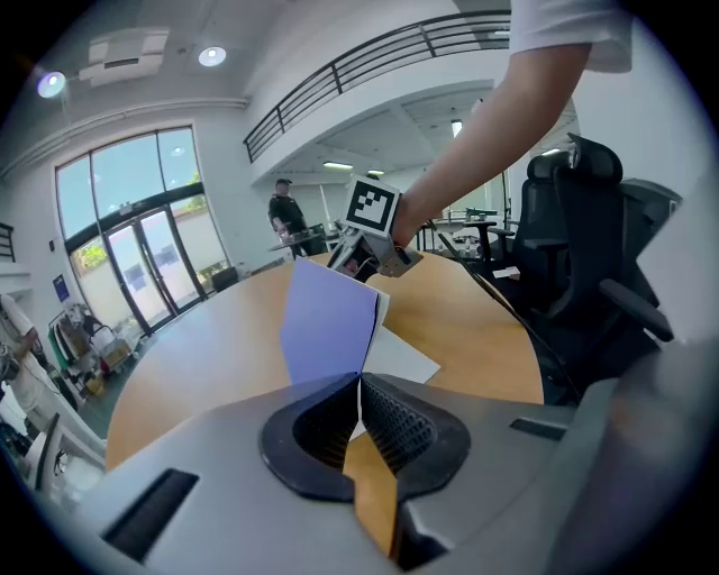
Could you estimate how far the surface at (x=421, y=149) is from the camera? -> The camera is 4.069 meters from the surface at (x=421, y=149).
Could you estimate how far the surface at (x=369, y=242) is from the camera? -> The camera is 0.233 meters from the surface at (x=369, y=242).
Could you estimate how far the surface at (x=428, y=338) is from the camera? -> The camera is 0.226 meters from the surface at (x=428, y=338).
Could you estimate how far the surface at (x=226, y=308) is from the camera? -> The camera is 0.490 meters from the surface at (x=226, y=308).
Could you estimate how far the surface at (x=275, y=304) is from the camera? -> The camera is 0.432 meters from the surface at (x=275, y=304).
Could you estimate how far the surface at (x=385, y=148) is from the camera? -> The camera is 3.930 meters from the surface at (x=385, y=148).
